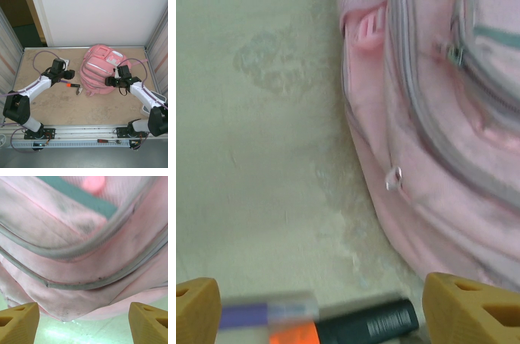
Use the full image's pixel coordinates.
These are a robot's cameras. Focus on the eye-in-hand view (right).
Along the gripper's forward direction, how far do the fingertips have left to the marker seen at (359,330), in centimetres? approximately 6.6 centimetres
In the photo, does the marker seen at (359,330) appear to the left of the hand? no
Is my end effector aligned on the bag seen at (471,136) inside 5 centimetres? no
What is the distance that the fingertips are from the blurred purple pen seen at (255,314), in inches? approximately 5.1 inches
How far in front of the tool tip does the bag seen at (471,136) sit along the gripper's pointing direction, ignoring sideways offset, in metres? approximately 0.089 metres
